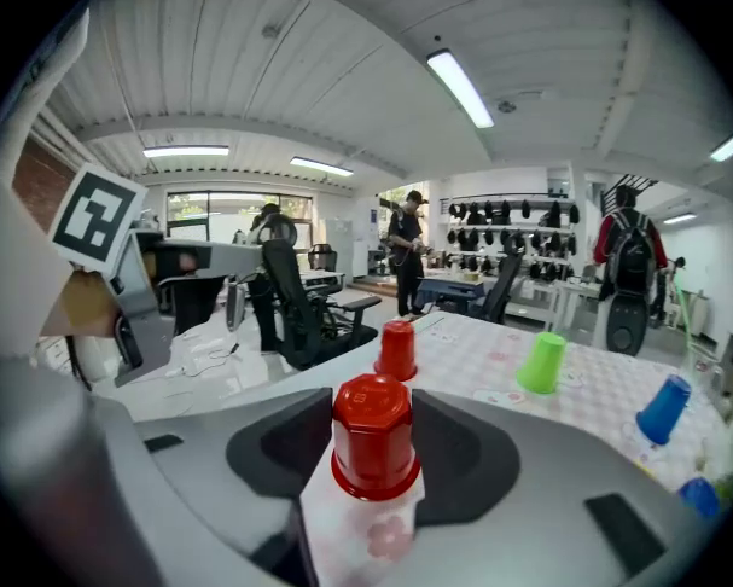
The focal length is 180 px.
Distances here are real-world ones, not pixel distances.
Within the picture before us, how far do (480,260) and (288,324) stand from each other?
2.89 m

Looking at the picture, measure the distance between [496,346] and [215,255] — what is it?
48.4cm

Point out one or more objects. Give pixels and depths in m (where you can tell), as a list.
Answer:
- green cup (540, 361)
- upside-down red cup (374, 445): 0.079 m

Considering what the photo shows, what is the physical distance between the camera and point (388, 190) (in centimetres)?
430.6

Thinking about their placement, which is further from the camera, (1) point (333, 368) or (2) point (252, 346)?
(2) point (252, 346)

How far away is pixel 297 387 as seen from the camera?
9.58 inches

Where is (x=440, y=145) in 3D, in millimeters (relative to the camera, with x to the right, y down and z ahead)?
(1239, -2544, 2515)

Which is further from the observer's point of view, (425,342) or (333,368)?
(425,342)

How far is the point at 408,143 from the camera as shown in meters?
2.57

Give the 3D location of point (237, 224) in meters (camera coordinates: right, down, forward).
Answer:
(-3.053, -1.661, 3.687)

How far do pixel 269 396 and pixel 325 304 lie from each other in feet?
2.68

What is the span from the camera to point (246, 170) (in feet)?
10.26

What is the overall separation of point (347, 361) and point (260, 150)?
3.87 m

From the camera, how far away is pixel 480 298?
204.5cm

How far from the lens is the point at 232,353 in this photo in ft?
6.02

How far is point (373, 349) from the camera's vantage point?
13.81 inches

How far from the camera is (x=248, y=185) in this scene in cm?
341.8

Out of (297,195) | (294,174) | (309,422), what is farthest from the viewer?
(297,195)
